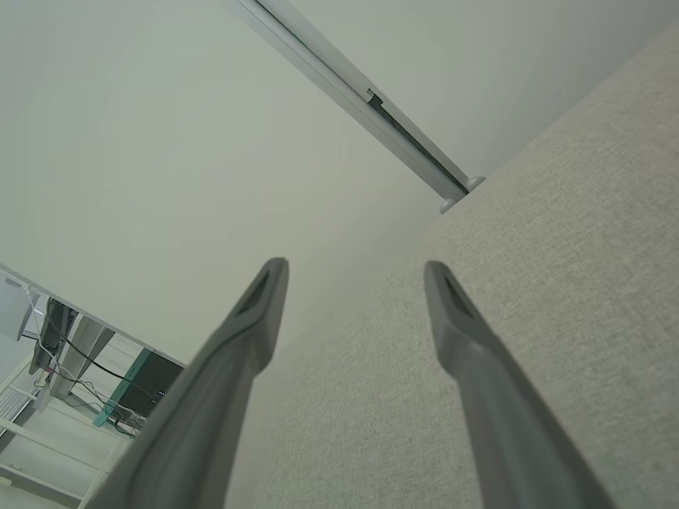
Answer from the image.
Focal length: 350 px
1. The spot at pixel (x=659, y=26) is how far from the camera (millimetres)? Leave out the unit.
462
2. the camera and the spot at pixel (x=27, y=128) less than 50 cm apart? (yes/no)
No.
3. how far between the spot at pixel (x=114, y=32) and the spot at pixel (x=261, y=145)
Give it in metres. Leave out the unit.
0.310
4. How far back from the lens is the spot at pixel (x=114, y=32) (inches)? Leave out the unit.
23.9
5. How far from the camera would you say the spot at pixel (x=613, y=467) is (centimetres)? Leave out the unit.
13.5
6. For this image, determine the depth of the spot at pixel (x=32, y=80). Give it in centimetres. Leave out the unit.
68.3
